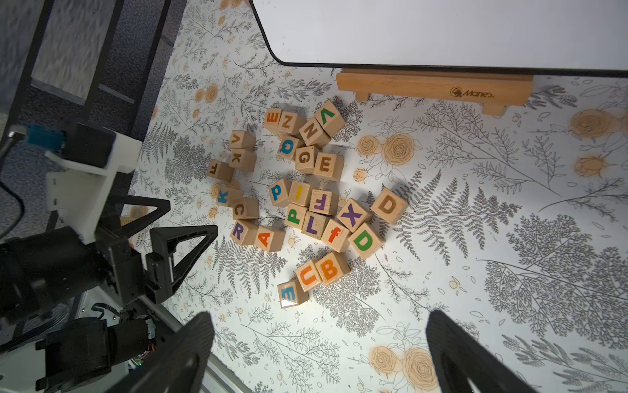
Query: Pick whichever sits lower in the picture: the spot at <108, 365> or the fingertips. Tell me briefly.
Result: In the picture, the spot at <108, 365> appears lower than the fingertips.
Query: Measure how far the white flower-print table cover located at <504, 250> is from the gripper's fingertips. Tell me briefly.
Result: 233 mm, roughly.
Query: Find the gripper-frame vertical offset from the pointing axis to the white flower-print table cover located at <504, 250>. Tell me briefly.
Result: It's 58 mm down in the gripper's frame.
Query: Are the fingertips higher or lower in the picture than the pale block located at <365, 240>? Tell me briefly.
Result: In the picture, the fingertips appear lower than the pale block located at <365, 240>.
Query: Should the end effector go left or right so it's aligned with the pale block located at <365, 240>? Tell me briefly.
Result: Hmm, right.
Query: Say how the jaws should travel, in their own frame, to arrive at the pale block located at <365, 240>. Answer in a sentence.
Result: Move the gripper 55 mm right, 70 mm down and 148 mm forward.
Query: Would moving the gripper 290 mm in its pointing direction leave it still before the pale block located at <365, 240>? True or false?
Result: false
